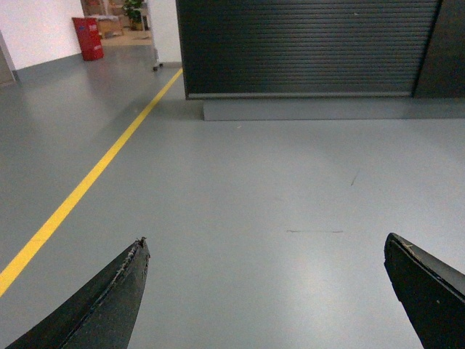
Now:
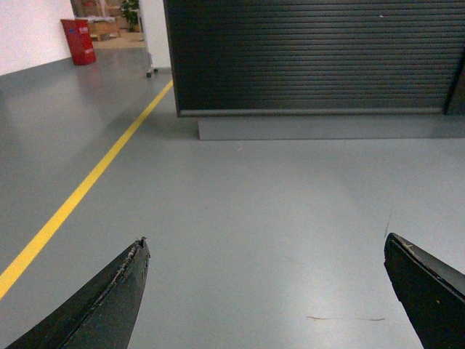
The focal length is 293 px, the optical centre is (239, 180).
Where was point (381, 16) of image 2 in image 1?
[355, 14]
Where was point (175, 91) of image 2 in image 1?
[184, 77]
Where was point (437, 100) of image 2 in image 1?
[406, 85]
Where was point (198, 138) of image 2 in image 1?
[203, 119]
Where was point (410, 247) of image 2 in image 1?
on the gripper
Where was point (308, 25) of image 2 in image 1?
[297, 20]
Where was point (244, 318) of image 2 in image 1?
[245, 234]
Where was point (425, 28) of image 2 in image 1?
[394, 24]
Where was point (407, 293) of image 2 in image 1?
on the gripper
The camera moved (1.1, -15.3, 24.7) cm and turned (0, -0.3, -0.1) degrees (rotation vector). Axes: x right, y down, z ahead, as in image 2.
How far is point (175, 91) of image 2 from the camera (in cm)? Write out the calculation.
Match in image 1: (184, 77)
Lens distortion: small
With the camera's turn undone = (184, 77) rotated by (0, 0.3, 0.1) degrees = (186, 77)
Shift in y = 77 - 91 = -14 px
Pixels from centre = 77 - 180 = -103 px
Depth = (focal length * move down - pixels from centre * move ahead) / shift = (293 * (-15.3) - (-103) * 24.7) / (-14) = (-4482.9 - (-2544.1)) / (-14) = -1938.8 / (-14) = 138.5 cm
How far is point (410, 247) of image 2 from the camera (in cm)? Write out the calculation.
Match in image 1: it moves with the camera, so can't triangulate
Estimated depth: about 8.8 cm
